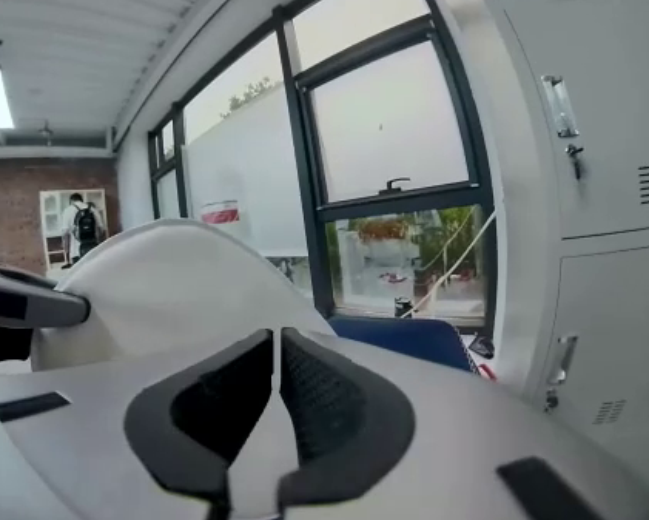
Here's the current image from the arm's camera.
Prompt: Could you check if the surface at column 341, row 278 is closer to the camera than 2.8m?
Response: yep

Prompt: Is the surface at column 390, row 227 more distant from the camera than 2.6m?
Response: nope

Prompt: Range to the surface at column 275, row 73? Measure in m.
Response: 1.41

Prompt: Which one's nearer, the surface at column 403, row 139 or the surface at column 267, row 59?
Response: surface at column 403, row 139

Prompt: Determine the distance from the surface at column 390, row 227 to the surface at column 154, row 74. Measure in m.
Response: 2.79

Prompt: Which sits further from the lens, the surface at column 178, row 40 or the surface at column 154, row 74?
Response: surface at column 154, row 74

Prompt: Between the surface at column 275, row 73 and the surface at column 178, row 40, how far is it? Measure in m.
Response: 1.06

